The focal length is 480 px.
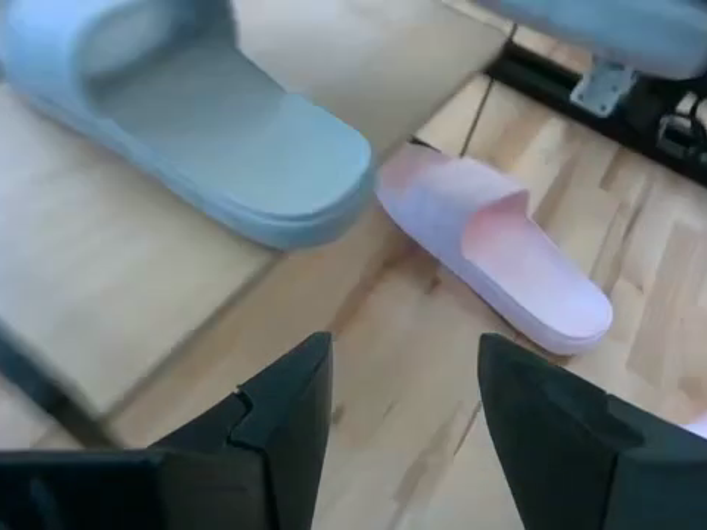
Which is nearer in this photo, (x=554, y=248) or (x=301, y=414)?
(x=301, y=414)

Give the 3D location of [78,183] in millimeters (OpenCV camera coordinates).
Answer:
(-137, -41, 239)

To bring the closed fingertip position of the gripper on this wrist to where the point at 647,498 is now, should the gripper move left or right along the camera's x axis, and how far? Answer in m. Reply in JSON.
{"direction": "right", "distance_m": 0.020}

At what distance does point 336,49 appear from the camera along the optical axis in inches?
13.26

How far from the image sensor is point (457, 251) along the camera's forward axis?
408 mm

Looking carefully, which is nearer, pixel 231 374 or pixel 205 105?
pixel 205 105

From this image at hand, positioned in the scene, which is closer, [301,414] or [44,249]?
[301,414]

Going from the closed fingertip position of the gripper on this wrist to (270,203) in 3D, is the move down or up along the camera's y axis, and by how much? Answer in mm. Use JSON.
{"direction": "up", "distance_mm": 47}

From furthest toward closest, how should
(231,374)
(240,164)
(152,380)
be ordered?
(231,374) > (240,164) > (152,380)

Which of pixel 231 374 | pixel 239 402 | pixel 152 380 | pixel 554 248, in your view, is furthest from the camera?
pixel 554 248

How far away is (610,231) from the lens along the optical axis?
48.3cm

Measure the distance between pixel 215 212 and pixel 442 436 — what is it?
0.23 m

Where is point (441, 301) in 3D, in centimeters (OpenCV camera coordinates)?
(7.4, 3.1, 40.4)

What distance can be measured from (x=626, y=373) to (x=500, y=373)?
0.36 m

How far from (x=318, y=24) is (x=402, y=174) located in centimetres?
13.9

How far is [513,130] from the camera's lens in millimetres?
558

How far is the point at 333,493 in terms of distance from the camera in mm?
306

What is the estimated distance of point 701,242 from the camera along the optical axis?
49.3 centimetres

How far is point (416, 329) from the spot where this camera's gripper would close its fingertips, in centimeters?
28.1

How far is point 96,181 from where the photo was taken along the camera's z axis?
24.1cm

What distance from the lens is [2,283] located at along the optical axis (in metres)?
0.20

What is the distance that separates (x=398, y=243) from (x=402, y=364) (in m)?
0.12

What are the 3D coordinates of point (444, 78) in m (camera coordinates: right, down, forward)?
(0.064, -0.132, 0.338)

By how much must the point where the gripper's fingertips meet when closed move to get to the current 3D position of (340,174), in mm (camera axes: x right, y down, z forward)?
(-18, -63, 117)

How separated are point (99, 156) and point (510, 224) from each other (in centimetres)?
32.7

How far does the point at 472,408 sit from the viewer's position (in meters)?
0.35

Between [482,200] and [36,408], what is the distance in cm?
36.1
